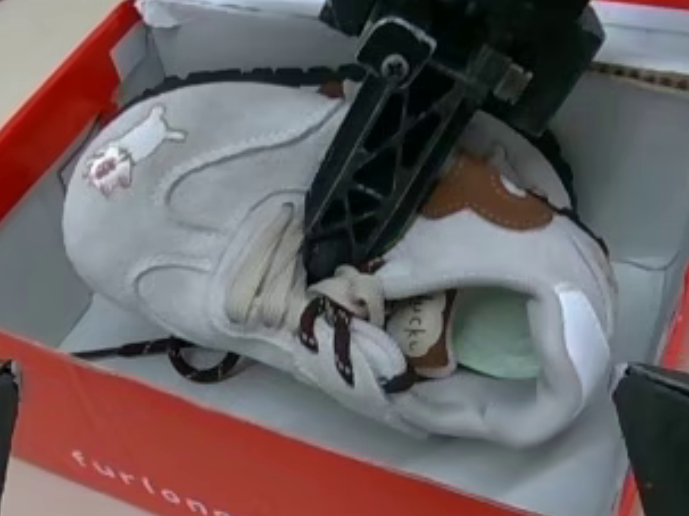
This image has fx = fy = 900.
> What's the camera depth reading for point (185, 221) in cm?
24.6 cm from the camera.
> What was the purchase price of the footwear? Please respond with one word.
Unknown
> Depth to the shoes @ (178, 235), please. (in cm)
Looks like 24.6 cm.
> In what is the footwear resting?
It is resting inside an open cardboard box with a pale interior.
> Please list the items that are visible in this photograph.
A pale lace-up shoe, a red cardboard box with a pale interior, and black gripper parts are visible.
> how far away is point (126, 483) from the camera in this shot
(in cm)
It's 25.3 cm away.
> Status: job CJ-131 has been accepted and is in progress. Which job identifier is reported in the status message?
The reported job identifier is CJ-131.
